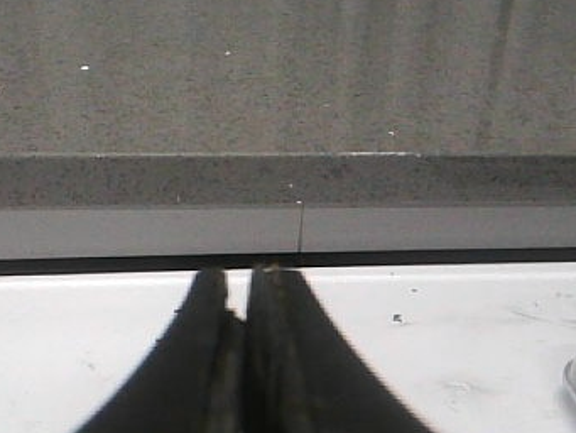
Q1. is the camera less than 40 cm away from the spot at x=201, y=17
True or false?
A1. false

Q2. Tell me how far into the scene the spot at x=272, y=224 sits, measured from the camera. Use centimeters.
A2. Roughly 58.7 cm.

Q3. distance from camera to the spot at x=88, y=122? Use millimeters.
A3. I'd estimate 578 mm.

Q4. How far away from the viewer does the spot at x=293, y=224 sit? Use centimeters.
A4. I'd estimate 58.9 cm.

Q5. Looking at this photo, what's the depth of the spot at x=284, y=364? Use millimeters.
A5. Estimated at 93 mm.

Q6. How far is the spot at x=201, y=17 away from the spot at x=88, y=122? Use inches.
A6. Just about 9.7 in.

